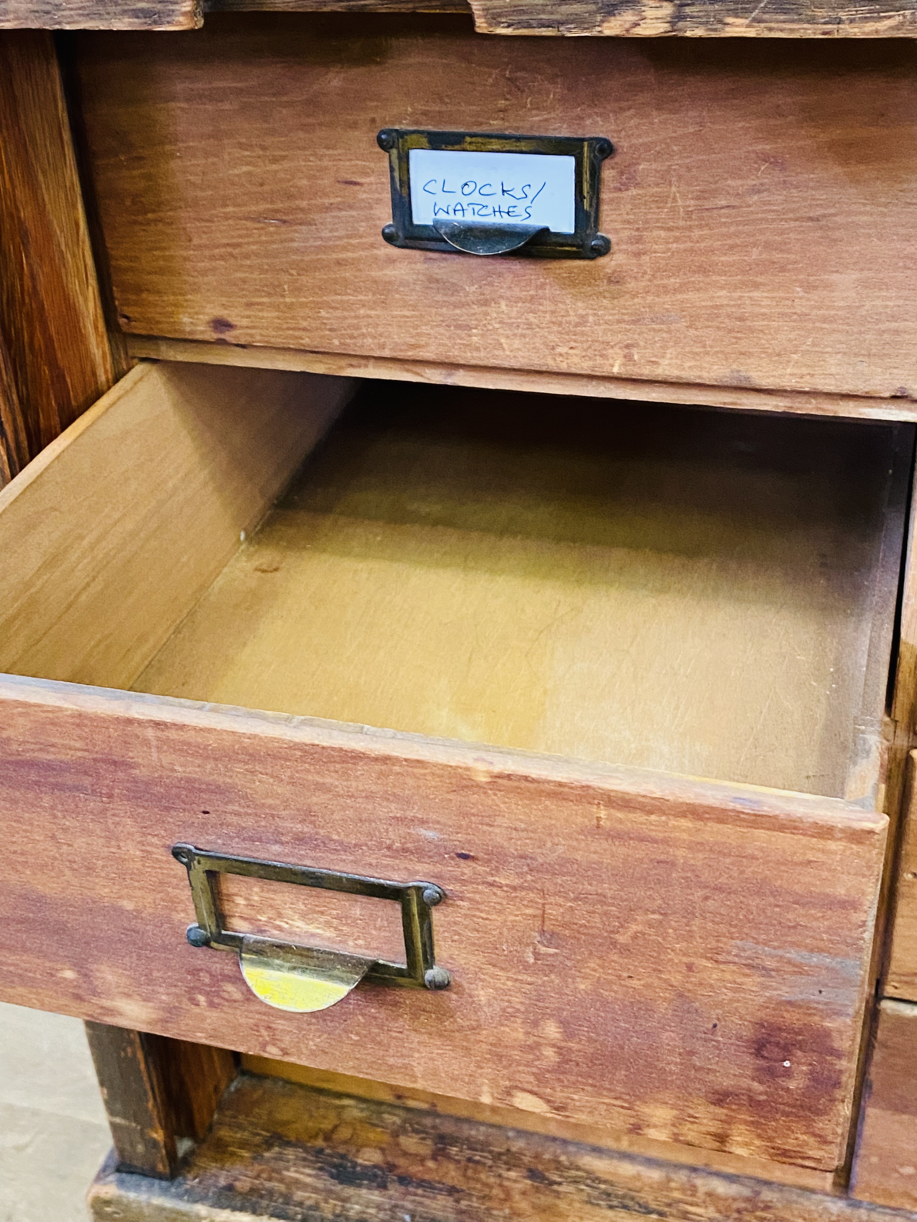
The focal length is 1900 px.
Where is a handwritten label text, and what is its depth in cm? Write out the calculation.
Position in the image: (493, 188)
Edges: (411, 183), (574, 193)
Span in pixels = √((574 - 411)² + (193 - 183)²) = 163 px
True span ≈ 5.5 cm
Depth = focal length · true span / span in pixels = 1900 · 5.5 / 163 = 64.1 cm
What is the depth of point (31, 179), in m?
0.685
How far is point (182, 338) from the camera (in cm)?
72.3
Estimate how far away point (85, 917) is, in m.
0.622
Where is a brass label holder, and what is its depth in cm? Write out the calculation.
Position in the image: (310, 964)
Edges: (195, 908), (446, 972)
Span in pixels = √((446 - 195)² + (972 - 908)²) = 259 px
True span ≈ 8.2 cm
Depth = focal length · true span / span in pixels = 1900 · 8.2 / 259 = 60.2 cm
